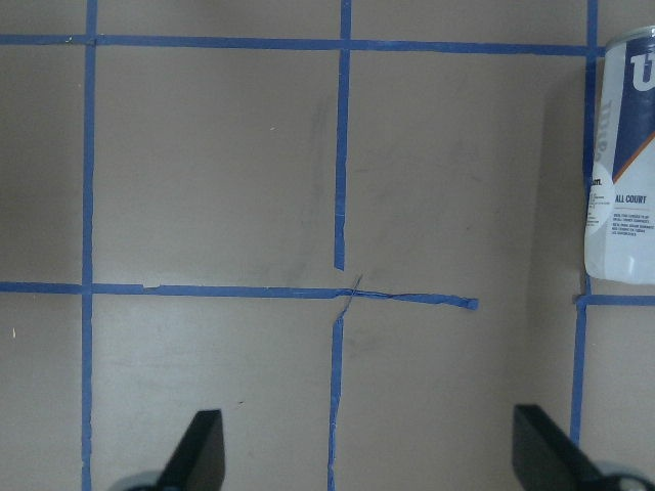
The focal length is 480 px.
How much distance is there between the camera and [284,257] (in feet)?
1.516

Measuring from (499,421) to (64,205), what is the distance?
0.476m

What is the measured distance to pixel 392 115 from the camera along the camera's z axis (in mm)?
455

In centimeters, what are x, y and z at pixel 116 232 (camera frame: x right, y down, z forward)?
(-20.5, -1.4, 45.9)

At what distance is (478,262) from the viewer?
46.3cm

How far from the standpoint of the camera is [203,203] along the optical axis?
18.05 inches

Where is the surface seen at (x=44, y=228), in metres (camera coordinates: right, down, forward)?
(-0.275, -0.018, 0.458)

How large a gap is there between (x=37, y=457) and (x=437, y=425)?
0.400 meters

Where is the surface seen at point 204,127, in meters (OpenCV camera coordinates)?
(-0.119, -0.115, 0.454)

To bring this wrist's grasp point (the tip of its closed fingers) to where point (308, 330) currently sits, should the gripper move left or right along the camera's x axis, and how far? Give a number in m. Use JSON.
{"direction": "left", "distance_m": 0.032}

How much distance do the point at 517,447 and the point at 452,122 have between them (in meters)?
0.367

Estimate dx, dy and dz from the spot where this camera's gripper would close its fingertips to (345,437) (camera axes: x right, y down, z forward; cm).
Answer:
(0.4, 13.1, 31.2)

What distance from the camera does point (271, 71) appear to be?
1.483 feet

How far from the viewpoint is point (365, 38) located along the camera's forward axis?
0.451 meters

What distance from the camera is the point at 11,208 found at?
1.498 feet

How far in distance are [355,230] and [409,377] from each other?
15.5 centimetres

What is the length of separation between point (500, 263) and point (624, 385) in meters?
0.176

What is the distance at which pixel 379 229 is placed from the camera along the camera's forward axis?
461mm

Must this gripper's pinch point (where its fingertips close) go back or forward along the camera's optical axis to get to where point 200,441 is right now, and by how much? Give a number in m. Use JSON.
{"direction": "back", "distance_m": 0.036}

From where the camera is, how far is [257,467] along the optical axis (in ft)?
1.553

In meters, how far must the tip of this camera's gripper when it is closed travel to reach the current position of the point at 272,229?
0.316

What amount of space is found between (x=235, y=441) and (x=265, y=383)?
2.61 inches
